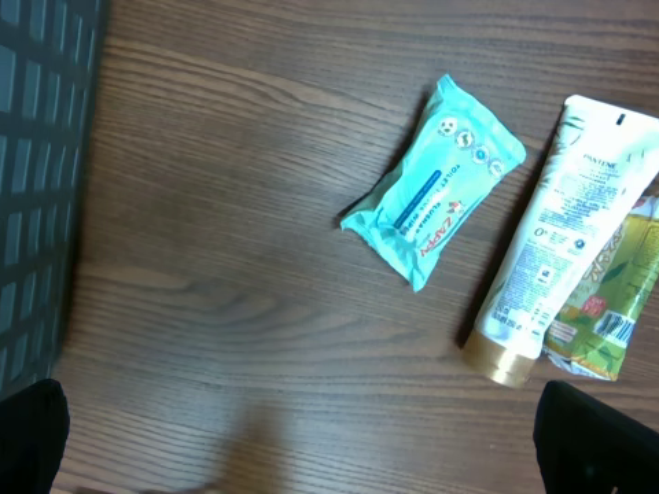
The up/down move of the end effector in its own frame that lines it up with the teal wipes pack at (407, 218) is 4.6 centimetres down.
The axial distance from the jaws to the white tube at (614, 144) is 23.9 centimetres.
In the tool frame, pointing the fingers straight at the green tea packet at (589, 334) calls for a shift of 20.2 centimetres to the right and 11.4 centimetres down.
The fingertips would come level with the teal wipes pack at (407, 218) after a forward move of 21.7 centimetres.
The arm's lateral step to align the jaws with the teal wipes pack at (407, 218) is 7.8 centimetres to the right.
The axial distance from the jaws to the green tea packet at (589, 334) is 17.6 centimetres.
